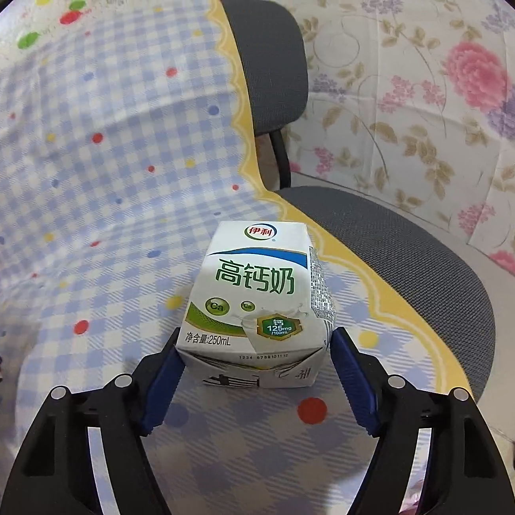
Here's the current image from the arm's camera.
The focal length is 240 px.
Do you know how wide the small carton at (259, 319) is in inches? Digits only.
2.9

Tell me the distance from the viewpoint to the small carton at (259, 319). Measure in inches. Digits only.
4.4

